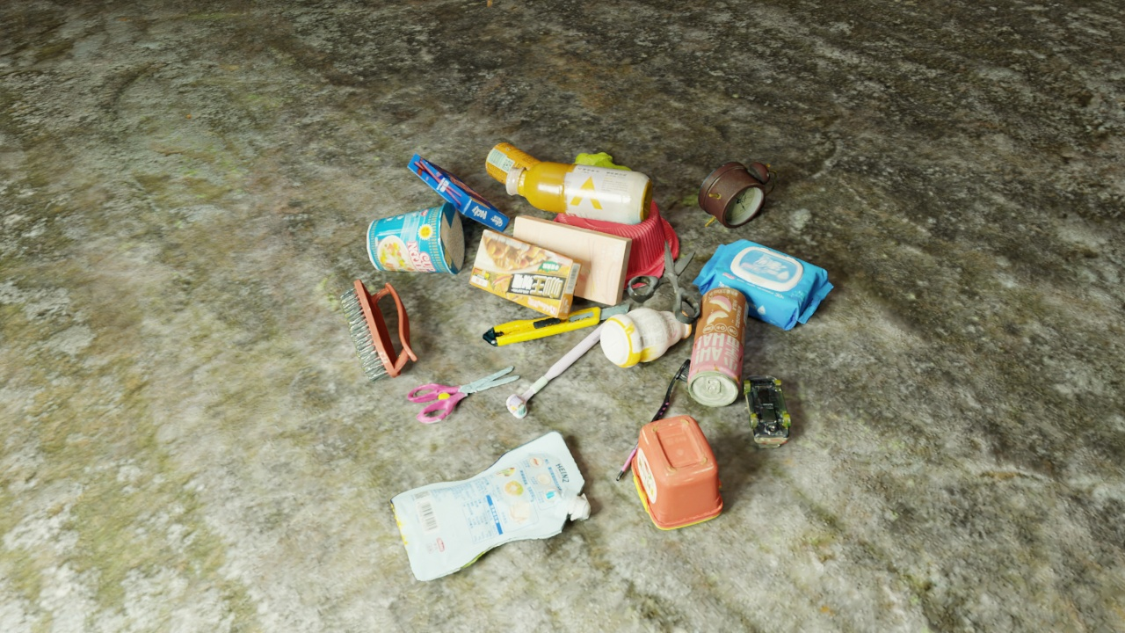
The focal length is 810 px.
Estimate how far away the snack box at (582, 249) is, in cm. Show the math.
Opposite edges: (513, 235), (628, 261)
Physical size parallel to the image plane ~ 15.3 cm
Apparent size = sqrt((628 - 513)**2 + (261 - 235)**2) = 118 px
Depth = focal length * physical size / apparent size = 810 * 15.3 / 118 = 105.0 cm
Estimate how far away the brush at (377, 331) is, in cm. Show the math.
Opposite edges: (360, 280), (390, 376)
Physical size parallel to the image plane ~ 12.2 cm
Apparent size = sqrt((390 - 360)**2 + (376 - 280)**2) = 101 px
Depth = focal length * physical size / apparent size = 810 * 12.2 / 101 = 97.8 cm
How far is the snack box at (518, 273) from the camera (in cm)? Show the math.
Opposite edges: (475, 258), (573, 293)
Physical size parallel to the image plane ~ 13.2 cm
Apparent size = sqrt((573 - 475)**2 + (293 - 258)**2) = 104 px
Depth = focal length * physical size / apparent size = 810 * 13.2 / 104 = 102.8 cm
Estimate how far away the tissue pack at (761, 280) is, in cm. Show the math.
Opposite edges: (707, 261), (818, 305)
Physical size parallel to the image plane ~ 15.1 cm
Apparent size = sqrt((818 - 707)**2 + (305 - 261)**2) = 119 px
Depth = focal length * physical size / apparent size = 810 * 15.1 / 119 = 102.8 cm
